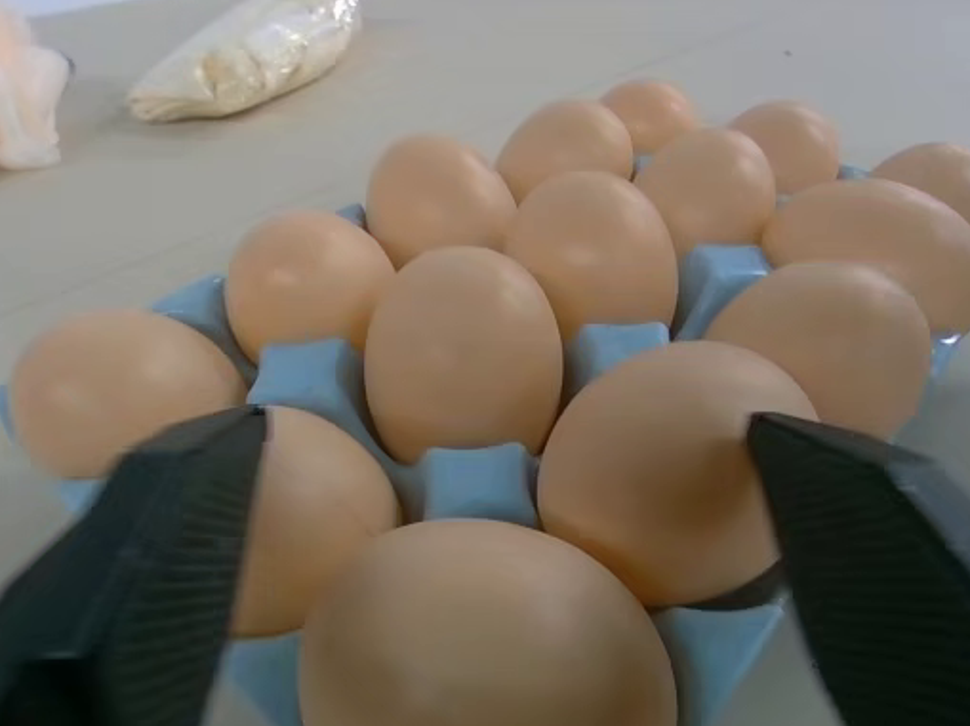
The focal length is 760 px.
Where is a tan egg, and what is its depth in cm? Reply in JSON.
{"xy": [488, 694], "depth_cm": 8.3}
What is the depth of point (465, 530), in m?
0.099
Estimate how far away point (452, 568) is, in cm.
9.2
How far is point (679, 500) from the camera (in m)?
0.104
